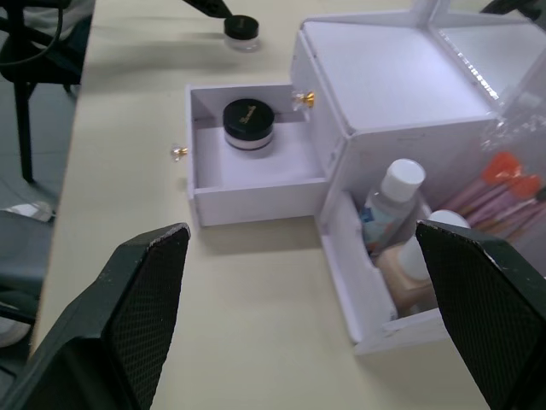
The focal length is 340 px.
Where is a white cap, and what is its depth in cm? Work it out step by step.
Pixel: (404, 177)
Opposite edges: (390, 197), (414, 161)
Apparent span = sqrt((414 - 390)**2 + (197 - 161)**2) = 43 px
Physical span ~ 2.8 cm
Distance from the camera = focal length * physical span / apparent span = 340 * 2.8 / 43 = 22.1 cm
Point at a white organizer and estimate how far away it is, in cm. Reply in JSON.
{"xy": [393, 80], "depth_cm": 27.1}
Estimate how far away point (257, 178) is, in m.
0.337
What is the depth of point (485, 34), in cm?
33.1
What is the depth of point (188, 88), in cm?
34.4
